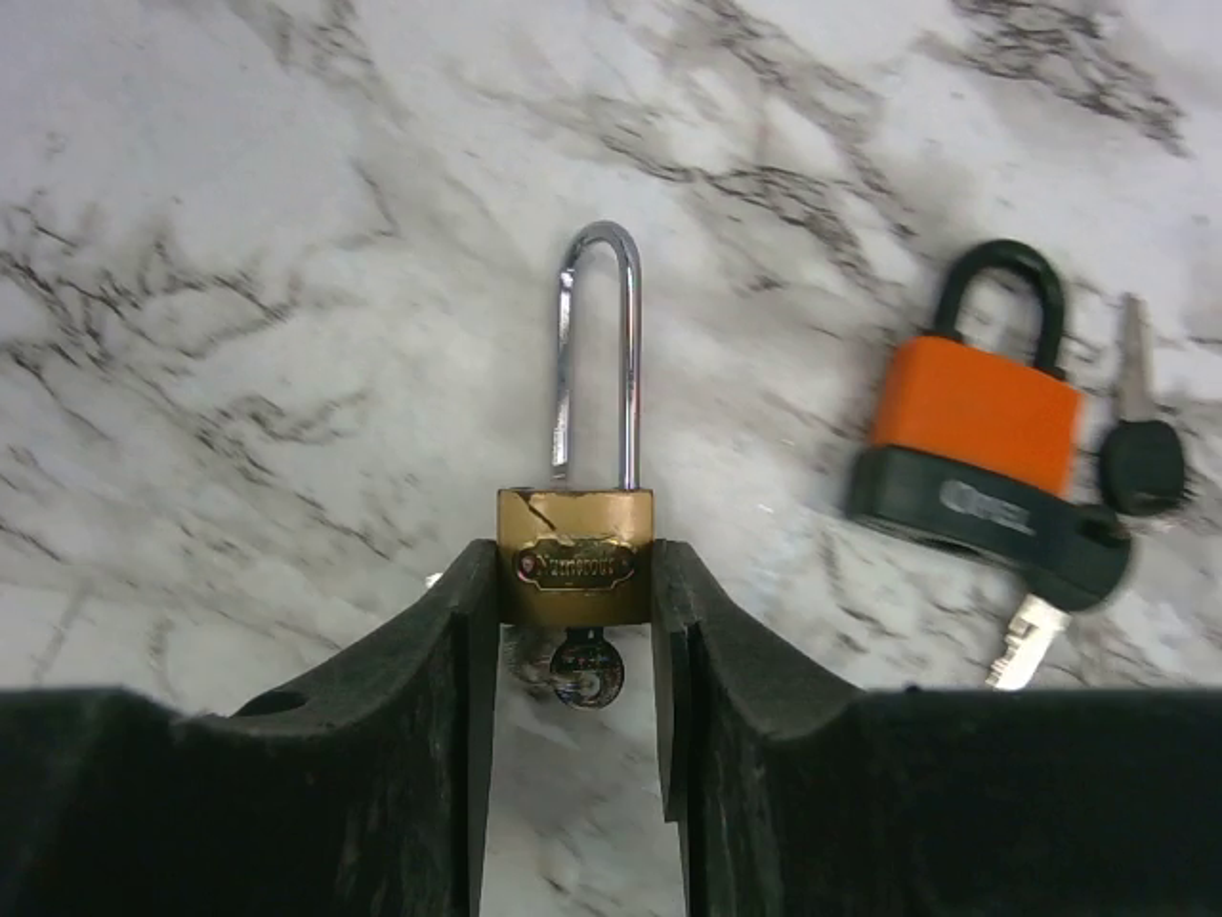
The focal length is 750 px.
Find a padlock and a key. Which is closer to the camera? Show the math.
Padlock: pixel (575, 549), depth ≈ 14.3 cm
Key: pixel (1142, 469), depth ≈ 17.7 cm
Comparison: 14.3 < 17.7
Closer: padlock
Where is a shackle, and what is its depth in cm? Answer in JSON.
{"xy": [1007, 256], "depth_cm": 16.9}
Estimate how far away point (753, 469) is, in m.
0.170
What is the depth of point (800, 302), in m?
0.172
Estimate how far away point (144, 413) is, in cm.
15.3
